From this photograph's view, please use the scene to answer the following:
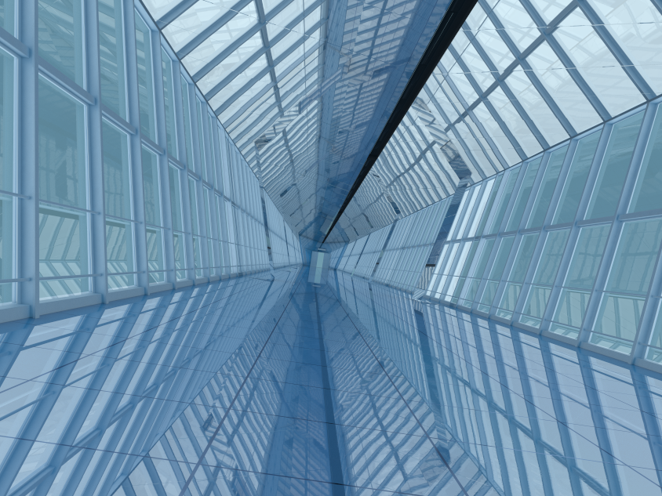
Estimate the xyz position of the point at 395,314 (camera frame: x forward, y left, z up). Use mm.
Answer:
(13891, -1257, -1203)

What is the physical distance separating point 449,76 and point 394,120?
3931 mm

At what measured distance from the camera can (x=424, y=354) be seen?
7.57 metres

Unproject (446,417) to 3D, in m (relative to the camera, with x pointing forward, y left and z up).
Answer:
(4.38, -0.68, -0.94)

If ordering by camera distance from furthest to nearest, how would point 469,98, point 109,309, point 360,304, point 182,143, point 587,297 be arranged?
point 587,297
point 360,304
point 182,143
point 469,98
point 109,309

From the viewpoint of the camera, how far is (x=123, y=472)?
2.60 metres

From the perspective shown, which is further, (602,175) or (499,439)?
(602,175)

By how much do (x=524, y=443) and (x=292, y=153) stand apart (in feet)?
61.9

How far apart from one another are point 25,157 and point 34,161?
0.11m

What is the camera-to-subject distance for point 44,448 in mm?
2722

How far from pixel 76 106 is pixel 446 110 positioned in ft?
68.4

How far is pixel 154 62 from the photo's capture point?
12.1m

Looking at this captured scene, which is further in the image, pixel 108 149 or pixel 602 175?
pixel 602 175

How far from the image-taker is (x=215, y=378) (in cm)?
451

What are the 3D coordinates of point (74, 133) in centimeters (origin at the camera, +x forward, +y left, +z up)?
(2715, 1040, 451)

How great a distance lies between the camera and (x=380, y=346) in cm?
770

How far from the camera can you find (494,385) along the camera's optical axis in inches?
238

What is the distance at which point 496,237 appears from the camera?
66.3 feet

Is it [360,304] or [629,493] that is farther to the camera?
[360,304]

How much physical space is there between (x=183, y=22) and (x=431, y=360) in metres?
7.08

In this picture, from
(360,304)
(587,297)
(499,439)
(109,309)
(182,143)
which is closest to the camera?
(499,439)

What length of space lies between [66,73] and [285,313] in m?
24.1

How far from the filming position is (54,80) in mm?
6894
